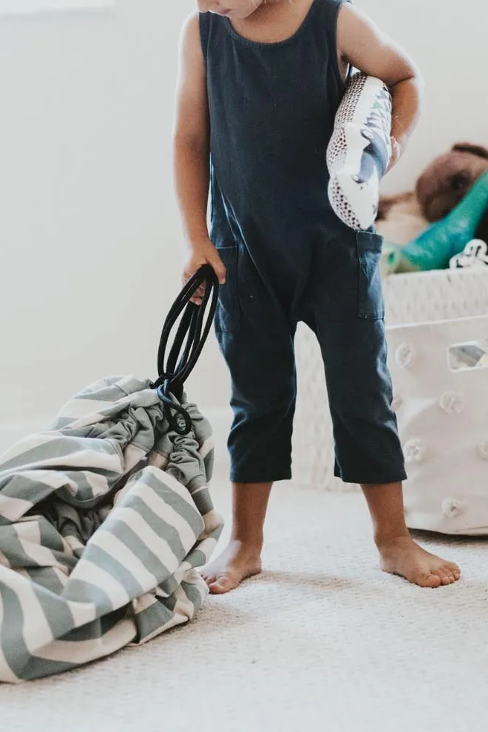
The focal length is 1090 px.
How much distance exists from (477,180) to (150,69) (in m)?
0.60

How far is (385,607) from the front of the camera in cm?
119

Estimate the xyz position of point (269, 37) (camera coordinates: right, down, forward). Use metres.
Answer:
(0.03, -0.38, 1.23)

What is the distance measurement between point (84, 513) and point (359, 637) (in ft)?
1.05

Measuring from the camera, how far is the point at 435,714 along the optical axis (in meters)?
0.92

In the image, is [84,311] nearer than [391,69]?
No

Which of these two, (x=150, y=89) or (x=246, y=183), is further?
(x=150, y=89)

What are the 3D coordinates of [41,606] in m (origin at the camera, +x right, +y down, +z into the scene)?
(-0.19, 0.22, 1.03)

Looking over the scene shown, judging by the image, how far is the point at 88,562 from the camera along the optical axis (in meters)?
1.08

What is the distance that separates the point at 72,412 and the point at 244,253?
0.90ft

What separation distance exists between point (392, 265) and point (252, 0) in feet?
2.14

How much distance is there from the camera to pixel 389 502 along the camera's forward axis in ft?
4.31

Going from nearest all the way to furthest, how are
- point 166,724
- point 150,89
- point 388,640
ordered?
point 166,724 → point 388,640 → point 150,89

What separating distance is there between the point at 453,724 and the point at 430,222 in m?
1.14

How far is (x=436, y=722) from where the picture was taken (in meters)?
0.91

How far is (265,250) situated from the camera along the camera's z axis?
1.28 meters

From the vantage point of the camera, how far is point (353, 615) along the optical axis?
117cm

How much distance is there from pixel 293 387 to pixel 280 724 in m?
0.50

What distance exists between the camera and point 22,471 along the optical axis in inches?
43.9

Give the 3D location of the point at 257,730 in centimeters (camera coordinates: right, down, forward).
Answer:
(1, 30, 91)

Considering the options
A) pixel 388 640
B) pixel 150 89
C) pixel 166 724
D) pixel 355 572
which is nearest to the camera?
pixel 166 724

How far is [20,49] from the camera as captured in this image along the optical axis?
6.15ft

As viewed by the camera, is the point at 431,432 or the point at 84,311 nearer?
the point at 431,432
